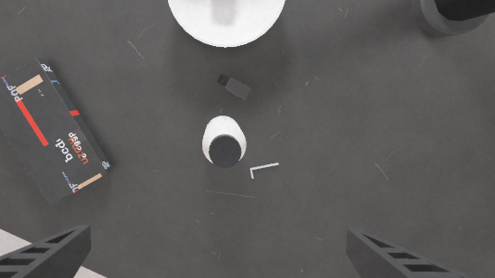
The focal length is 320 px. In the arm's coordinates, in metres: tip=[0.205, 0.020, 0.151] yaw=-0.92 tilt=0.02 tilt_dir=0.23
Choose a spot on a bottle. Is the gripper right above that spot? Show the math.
Bottle: at (223, 144)
Where the gripper would land: (217, 144)
Error right in the picture ≈ 0.005 m
Error up in the picture ≈ 0.000 m
Picture right, in the arm's axes = (cos(yaw), sin(yaw)) = (cos(-0.92), sin(-0.92)) = (0.606, -0.796)
Picture up, in the arm's axes = (-sin(yaw), cos(yaw)) = (0.796, 0.606)
Move = error right × picture right + error up × picture up = 0.005 × (0.606, -0.796) + 0.000 × (0.796, 0.606) = (0.003, -0.004) m
Target = tip + move = (0.205, 0.020) + (0.003, -0.004) = (0.208, 0.016) m
Length of the move = √(0.003² + (-0.004)²) = 0.005 m
Lined up (within 0.02 m)? 0.005 < 0.02, so yes
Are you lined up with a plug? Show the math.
Plug: at (235, 86)
Where the gripper would land: (217, 144)
Error right in the picture ≈ 0.022 m
Error up in the picture ≈ 0.054 m
Picture right, in the arm's axes = (cos(yaw), sin(yaw)) = (cos(-0.92), sin(-0.92)) = (0.606, -0.796)
Picture up, in the arm's axes = (-sin(yaw), cos(yaw)) = (0.796, 0.606)
Move = error right × picture right + error up × picture up = 0.022 × (0.606, -0.796) + 0.054 × (0.796, 0.606) = (0.056, 0.015) m
Target = tip + move = (0.205, 0.020) + (0.056, 0.015) = (0.261, 0.035) m
Length of the move = √(0.056² + 0.015²) = 0.058 m
Lined up (within 0.02 m)? 0.058 ≥ 0.02, so no
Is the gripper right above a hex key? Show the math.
Hex key: at (260, 167)
Where the gripper would land: (217, 144)
Error right in the picture ≈ 0.058 m
Error up in the picture ≈ -0.051 m
Picture right, in the arm's axes = (cos(yaw), sin(yaw)) = (cos(-0.92), sin(-0.92)) = (0.606, -0.796)
Picture up, in the arm's axes = (-sin(yaw), cos(yaw)) = (0.796, 0.606)
Move = error right × picture right + error up × picture up = 0.058 × (0.606, -0.796) + (-0.051) × (0.796, 0.606) = (-0.005, -0.077) m
Target = tip + move = (0.205, 0.020) + (-0.005, -0.077) = (0.200, -0.057) m
Length of the move = √((-0.005)² + (-0.077)²) = 0.077 m
Lined up (within 0.02 m)? 0.077 ≥ 0.02, so no
